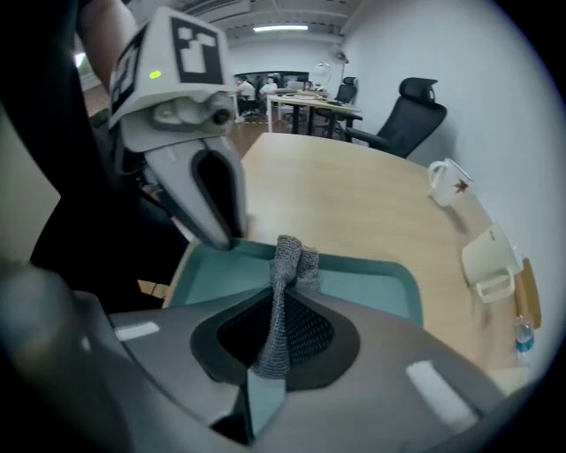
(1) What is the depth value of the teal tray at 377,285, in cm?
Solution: 11.6 centimetres.
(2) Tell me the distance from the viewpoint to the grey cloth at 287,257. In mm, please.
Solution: 117 millimetres.
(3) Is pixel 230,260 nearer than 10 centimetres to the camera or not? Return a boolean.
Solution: False
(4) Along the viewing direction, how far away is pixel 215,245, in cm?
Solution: 11.2 centimetres.
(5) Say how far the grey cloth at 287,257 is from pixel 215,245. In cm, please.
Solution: 6.7 centimetres.
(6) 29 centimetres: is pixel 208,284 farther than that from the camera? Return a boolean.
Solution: False
